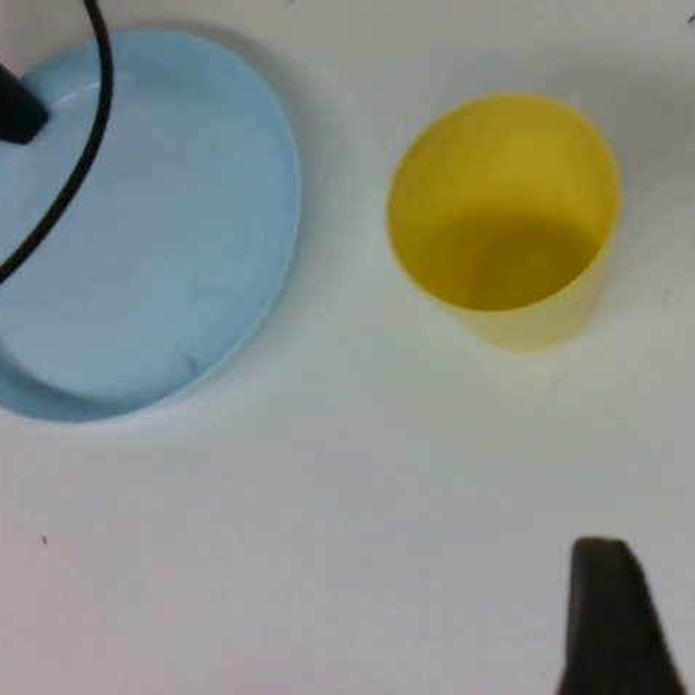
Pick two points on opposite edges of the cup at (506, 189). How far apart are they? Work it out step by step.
Real size ≈ 8.1 cm
Endpoints: (474, 331), (528, 95)
Size in the image = √((528 − 474)² + (331 − 95)²) = 242 px
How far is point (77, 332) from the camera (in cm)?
41.1
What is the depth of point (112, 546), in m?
0.383
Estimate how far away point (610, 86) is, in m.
0.376
